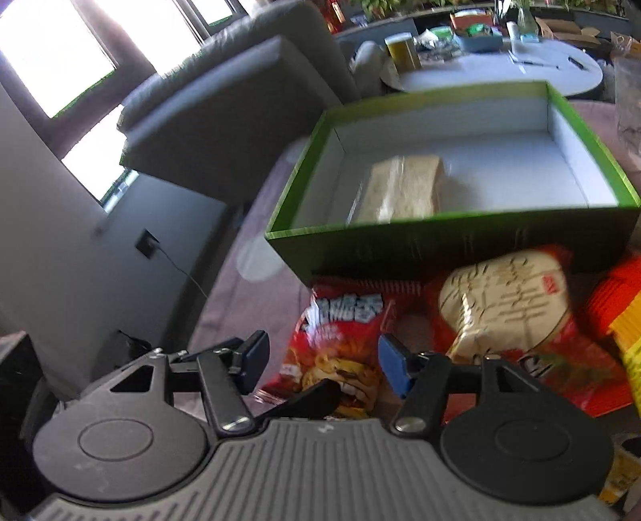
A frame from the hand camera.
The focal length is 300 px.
How far is point (97,209) located from point (426,139) (centimetres)?
99.9

Estimate the camera's range to point (97,209). In centimetres, please.
77.6

What's farther from the viewpoint: point (160,159) or point (154,281)?
point (154,281)

What's the distance from my viewpoint to point (426,139) (centimetres)?
31.2

Tell me how far into the scene point (319,177) sits, measured from the camera. In centimetres, please.
29.6

Compute the depth difference, point (551,118) minus point (465,387). In centimetres, please.
14.4

